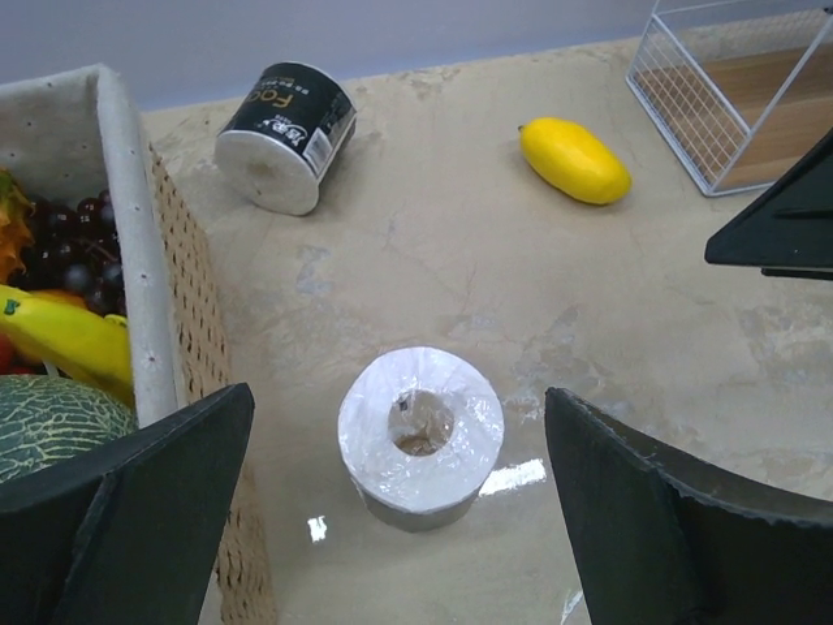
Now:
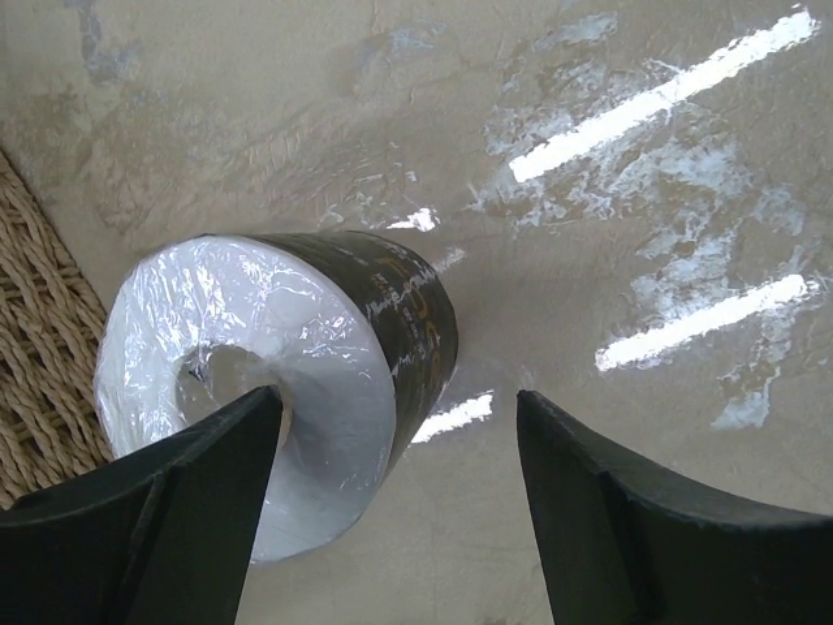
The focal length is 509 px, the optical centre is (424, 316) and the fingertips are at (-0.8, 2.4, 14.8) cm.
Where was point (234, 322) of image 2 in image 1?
[437, 377]
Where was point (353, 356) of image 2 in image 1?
[491, 405]
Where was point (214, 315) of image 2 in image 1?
[426, 375]
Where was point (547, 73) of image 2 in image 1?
[544, 351]
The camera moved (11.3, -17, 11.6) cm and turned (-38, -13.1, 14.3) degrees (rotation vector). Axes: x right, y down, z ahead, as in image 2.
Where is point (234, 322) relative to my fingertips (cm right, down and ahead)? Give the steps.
Match in image 1: (437, 377)
Lens distortion: small
Corrected for the turn = (437, 377) rotated by (38, 13.1, -14.3) degrees = (540, -19)
Disparity in y = -19 - 322 = -341 px
Pixels from centre = -19 - 316 = -335 px
Depth = (focal length * move down - pixels from centre * move ahead) / disparity = (509 * (-17) - (-335) * 11.6) / (-341) = (-8653 - (-3886)) / (-341) = -4767 / (-341) = 14.0 cm
Right of the camera = (x - centre x) * depth / focal length = (234 - 424) * 14.0 / 509 = -5.2 cm
Down from the camera = (y - centre y) * depth / focal length = (322 - 316) * 14.0 / 509 = 0.2 cm
Offset = (right, down, depth) - fingertips = (-5.2, 0.2, 14.0) - (-0.8, 2.4, 14.8) = (-4.4, -2.2, -0.8) cm
Between the fingers? no
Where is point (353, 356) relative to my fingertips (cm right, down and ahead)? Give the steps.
Match in image 1: (491, 405)
Lens distortion: small
Corrected for the turn = (491, 405) rotated by (38, 13.1, -14.3) degrees = (612, -3)
Disparity in y = -3 - 356 = -359 px
Pixels from centre = -3 - 316 = -319 px
Depth = (focal length * move down - pixels from centre * move ahead) / disparity = (509 * (-17) - (-319) * 11.6) / (-359) = (-8653 - (-3700.4)) / (-359) = -4952.6 / (-359) = 13.8 cm
Right of the camera = (x - centre x) * depth / focal length = (353 - 424) * 13.8 / 509 = -1.9 cm
Down from the camera = (y - centre y) * depth / focal length = (356 - 316) * 13.8 / 509 = 1.1 cm
Offset = (right, down, depth) - fingertips = (-1.9, 1.1, 13.8) - (-0.8, 2.4, 14.8) = (-1.1, -1.3, -1.0) cm
Between the fingers? maybe
